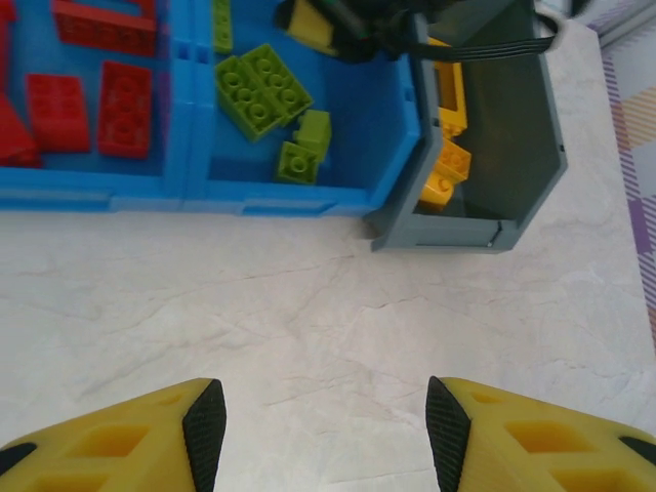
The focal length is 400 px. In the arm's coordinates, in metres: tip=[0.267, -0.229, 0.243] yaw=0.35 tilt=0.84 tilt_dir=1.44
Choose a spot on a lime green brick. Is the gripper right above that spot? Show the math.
Lime green brick: at (299, 163)
Going straight down, the gripper lands at: (177, 372)
Gap right in the image ~ 0.080 m
Gap up in the image ~ 0.167 m
Image right, in the arm's axes = (cos(yaw), sin(yaw)) = (cos(0.35), sin(0.35)) = (0.939, 0.343)
Image up, in the arm's axes = (-sin(yaw), cos(yaw)) = (-0.343, 0.939)
Move = gap right * image right + gap up * image up = 0.080 * (0.939, 0.343) + 0.167 * (-0.343, 0.939) = (0.018, 0.184) m
Goal = tip + move = (0.267, -0.229) + (0.018, 0.184) = (0.285, -0.045) m
Length of the move = sqrt(0.018**2 + 0.184**2) = 0.185 m
Lined up (within 0.02 m)? 0.185 >= 0.02, so no
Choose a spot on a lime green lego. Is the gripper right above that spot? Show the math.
Lime green lego: at (264, 64)
Going straight down, the gripper lands at: (177, 372)
Gap right in the image ~ 0.045 m
Gap up in the image ~ 0.252 m
Image right, in the arm's axes = (cos(yaw), sin(yaw)) = (cos(0.35), sin(0.35)) = (0.939, 0.343)
Image up, in the arm's axes = (-sin(yaw), cos(yaw)) = (-0.343, 0.939)
Move = gap right * image right + gap up * image up = 0.045 * (0.939, 0.343) + 0.252 * (-0.343, 0.939) = (-0.044, 0.252) m
Goal = tip + move = (0.267, -0.229) + (-0.044, 0.252) = (0.223, 0.023) m
Length of the move = sqrt((-0.044)**2 + 0.252**2) = 0.256 m
Lined up (within 0.02 m)? 0.256 >= 0.02, so no
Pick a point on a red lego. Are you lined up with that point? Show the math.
Red lego: at (126, 92)
Going straight down, the gripper lands at: (177, 372)
Gap right in the image ~ -0.056 m
Gap up in the image ~ 0.192 m
Image right, in the arm's axes = (cos(yaw), sin(yaw)) = (cos(0.35), sin(0.35)) = (0.939, 0.343)
Image up, in the arm's axes = (-sin(yaw), cos(yaw)) = (-0.343, 0.939)
Move = gap right * image right + gap up * image up = -0.056 * (0.939, 0.343) + 0.192 * (-0.343, 0.939) = (-0.118, 0.161) m
Goal = tip + move = (0.267, -0.229) + (-0.118, 0.161) = (0.149, -0.068) m
Length of the move = sqrt((-0.118)**2 + 0.161**2) = 0.200 m
Lined up (within 0.02 m)? 0.200 >= 0.02, so no
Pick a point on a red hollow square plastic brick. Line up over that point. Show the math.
Red hollow square plastic brick: at (55, 96)
Going straight down, the gripper lands at: (177, 372)
Gap right in the image ~ -0.097 m
Gap up in the image ~ 0.177 m
Image right, in the arm's axes = (cos(yaw), sin(yaw)) = (cos(0.35), sin(0.35)) = (0.939, 0.343)
Image up, in the arm's axes = (-sin(yaw), cos(yaw)) = (-0.343, 0.939)
Move = gap right * image right + gap up * image up = -0.097 * (0.939, 0.343) + 0.177 * (-0.343, 0.939) = (-0.152, 0.133) m
Goal = tip + move = (0.267, -0.229) + (-0.152, 0.133) = (0.115, -0.096) m
Length of the move = sqrt((-0.152)**2 + 0.133**2) = 0.202 m
Lined up before the move (within 0.02 m)? 0.202 >= 0.02, so no
